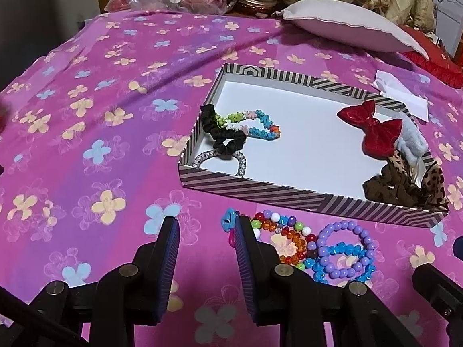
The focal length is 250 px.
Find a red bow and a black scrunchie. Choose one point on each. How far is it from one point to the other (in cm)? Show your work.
Red bow: pixel (378, 145), depth ≈ 28.3 cm
Black scrunchie: pixel (219, 134), depth ≈ 27.4 cm
Offset across the image ≈ 22.3 cm
Depth offset = 28.3 − 27.4 = 0.9 cm
Straight-line distance = √(offset across the image² + depth offset²) = √(22.3² + 0.9²) = 22.3 cm
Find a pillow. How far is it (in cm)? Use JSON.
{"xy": [338, 20], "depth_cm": 44.8}
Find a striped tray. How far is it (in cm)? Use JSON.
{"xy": [202, 179], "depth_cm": 24.5}
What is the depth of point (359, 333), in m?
0.044
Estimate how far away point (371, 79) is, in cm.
44.4
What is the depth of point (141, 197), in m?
0.258
